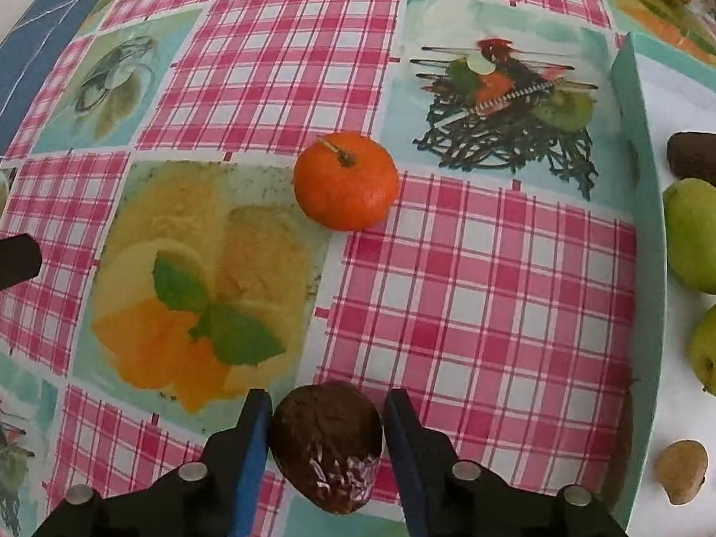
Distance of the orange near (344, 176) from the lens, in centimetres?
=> Around 11.9 cm.
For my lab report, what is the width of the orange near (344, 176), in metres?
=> About 0.036 m, judging by the image.
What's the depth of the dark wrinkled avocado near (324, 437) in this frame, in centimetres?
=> Somewhere near 10.4 cm.
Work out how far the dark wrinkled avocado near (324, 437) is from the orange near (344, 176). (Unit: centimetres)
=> They're about 8.1 cm apart.
